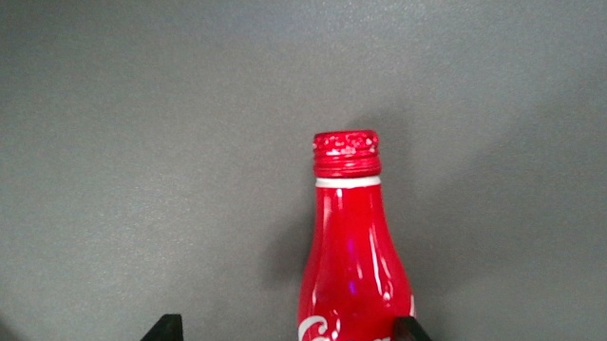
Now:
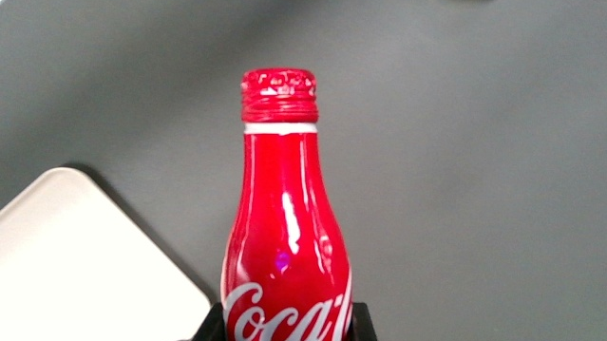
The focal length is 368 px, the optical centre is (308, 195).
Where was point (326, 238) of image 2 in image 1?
moved
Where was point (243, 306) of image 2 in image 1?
moved
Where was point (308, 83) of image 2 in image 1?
moved
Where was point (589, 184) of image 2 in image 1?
out of view
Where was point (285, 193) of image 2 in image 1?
moved
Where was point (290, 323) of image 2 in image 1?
moved
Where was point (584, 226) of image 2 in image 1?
out of view
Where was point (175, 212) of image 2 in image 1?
[38, 281]
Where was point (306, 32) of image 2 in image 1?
out of view
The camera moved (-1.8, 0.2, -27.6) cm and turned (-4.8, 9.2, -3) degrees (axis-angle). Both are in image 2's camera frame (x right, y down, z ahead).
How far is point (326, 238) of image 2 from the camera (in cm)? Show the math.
Same point in image 1: it moved, so can't triangulate
Depth by eye ≈ 13.1 cm
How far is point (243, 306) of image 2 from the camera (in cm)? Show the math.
Same point in image 1: it moved, so can't triangulate
Depth by eye ≈ 12.8 cm
